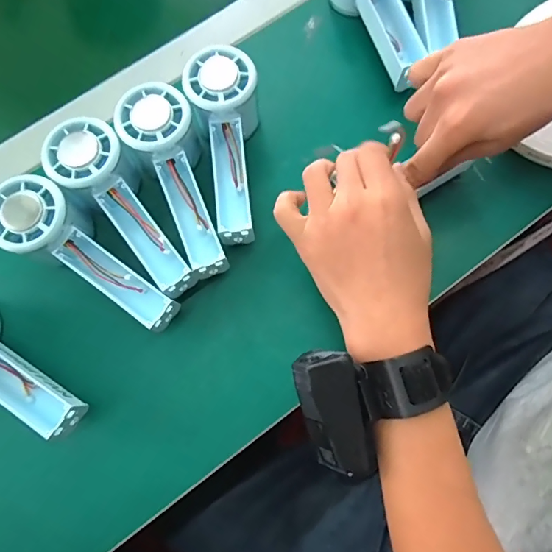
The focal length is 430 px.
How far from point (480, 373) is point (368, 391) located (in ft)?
0.701

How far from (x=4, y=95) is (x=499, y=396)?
3.831ft

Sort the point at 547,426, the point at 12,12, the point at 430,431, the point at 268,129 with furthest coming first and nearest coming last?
the point at 12,12
the point at 268,129
the point at 547,426
the point at 430,431

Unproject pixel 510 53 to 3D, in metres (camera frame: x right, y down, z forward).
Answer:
(0.145, -0.138, 0.267)

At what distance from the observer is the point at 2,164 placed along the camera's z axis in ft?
1.252

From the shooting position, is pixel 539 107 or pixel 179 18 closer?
pixel 539 107

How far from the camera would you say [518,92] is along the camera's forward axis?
266mm

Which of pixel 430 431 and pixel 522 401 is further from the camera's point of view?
pixel 522 401

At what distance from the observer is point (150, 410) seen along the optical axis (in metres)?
0.335

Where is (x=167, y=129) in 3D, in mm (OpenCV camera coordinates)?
(-82, -111, 325)

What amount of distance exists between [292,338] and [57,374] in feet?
0.604

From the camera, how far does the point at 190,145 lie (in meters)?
0.372

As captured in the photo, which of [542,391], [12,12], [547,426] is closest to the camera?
[547,426]

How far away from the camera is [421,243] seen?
0.272 meters

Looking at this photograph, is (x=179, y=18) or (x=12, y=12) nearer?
(x=12, y=12)

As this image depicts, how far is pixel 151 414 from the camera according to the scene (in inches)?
13.14

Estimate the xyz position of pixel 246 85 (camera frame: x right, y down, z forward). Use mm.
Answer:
(-22, -147, 333)

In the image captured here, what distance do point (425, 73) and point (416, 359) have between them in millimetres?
207

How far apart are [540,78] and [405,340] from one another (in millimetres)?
178

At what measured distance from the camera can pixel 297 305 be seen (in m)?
0.353

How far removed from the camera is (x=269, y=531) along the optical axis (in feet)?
1.409

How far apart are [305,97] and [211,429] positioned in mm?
317

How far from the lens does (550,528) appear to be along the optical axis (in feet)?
0.973
